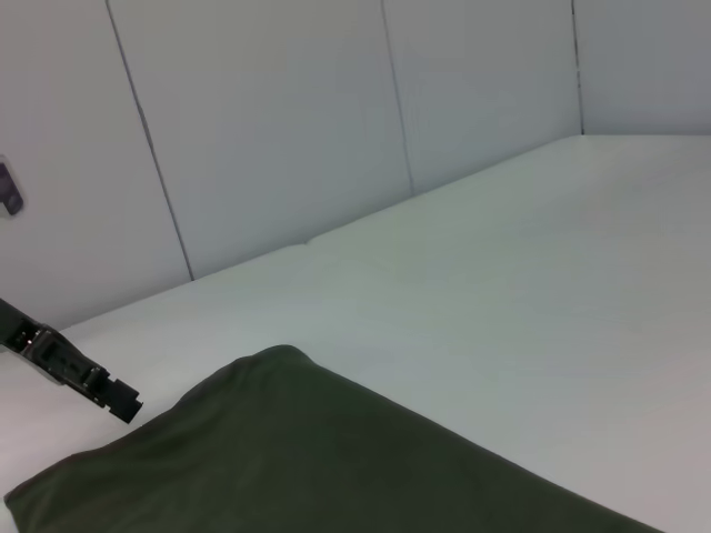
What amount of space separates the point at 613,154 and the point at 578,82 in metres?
0.226

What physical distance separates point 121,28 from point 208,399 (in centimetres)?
48.9

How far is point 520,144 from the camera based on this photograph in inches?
47.54

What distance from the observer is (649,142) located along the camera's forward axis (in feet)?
3.568

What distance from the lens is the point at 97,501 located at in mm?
457

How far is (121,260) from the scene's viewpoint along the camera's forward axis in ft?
2.821

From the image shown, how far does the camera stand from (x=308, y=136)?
3.191 feet

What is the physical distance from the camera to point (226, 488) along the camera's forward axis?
1.452ft

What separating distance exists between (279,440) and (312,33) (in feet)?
2.122

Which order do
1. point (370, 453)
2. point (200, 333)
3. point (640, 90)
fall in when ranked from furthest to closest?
point (640, 90) > point (200, 333) > point (370, 453)

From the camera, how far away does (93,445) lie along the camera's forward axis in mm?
540

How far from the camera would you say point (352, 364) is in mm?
573

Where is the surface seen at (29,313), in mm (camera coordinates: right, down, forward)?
(-400, 54, 817)

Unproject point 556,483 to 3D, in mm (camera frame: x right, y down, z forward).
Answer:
(110, 122, 385)

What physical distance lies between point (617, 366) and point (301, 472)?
235mm

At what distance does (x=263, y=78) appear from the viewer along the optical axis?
0.917 metres

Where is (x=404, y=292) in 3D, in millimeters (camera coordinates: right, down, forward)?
(45, 25, 706)

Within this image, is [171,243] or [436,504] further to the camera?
[171,243]

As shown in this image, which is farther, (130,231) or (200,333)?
(130,231)

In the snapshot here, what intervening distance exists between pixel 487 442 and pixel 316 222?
0.622 meters

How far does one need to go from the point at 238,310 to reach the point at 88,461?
10.98 inches

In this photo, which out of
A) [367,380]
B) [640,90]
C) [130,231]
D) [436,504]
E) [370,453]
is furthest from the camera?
[640,90]

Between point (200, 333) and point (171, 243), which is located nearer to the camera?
point (200, 333)
